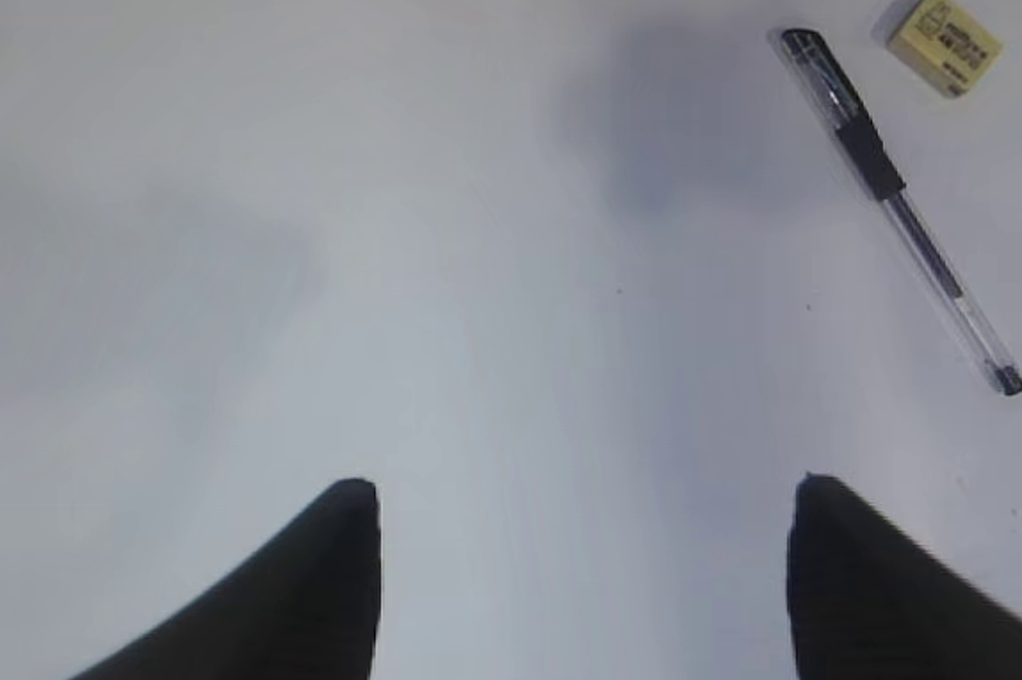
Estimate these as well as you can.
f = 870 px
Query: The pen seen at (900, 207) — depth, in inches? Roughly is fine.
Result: 12
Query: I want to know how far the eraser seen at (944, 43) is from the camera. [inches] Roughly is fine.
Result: 12
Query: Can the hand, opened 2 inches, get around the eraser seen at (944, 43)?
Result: yep
